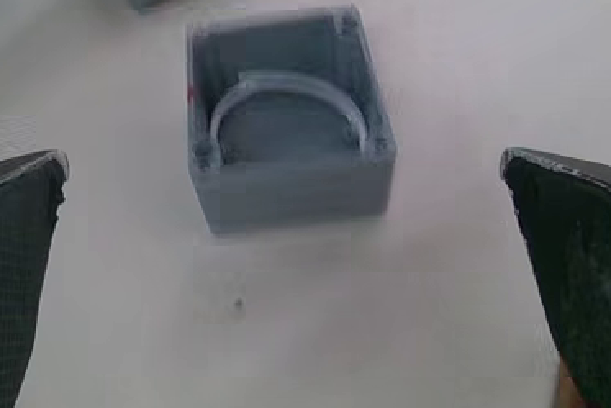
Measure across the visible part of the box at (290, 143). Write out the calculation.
Physical size: about 8.2 cm
Endpoints: (275, 16), (300, 221)
Size in pixels = sqrt((300 - 275)^2 + (221 - 16)^2) = 207 px
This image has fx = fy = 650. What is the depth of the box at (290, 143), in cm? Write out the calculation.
Depth = focal length * physical size / size in pixels = 650 * 8.2 / 207 = 25.7 cm
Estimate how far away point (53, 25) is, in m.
0.35
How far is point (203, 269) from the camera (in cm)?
24.8
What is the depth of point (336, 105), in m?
0.27
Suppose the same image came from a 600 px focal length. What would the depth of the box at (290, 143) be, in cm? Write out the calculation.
Depth = focal length * physical size / size in pixels = 600 * 8.2 / 207 = 23.8 cm
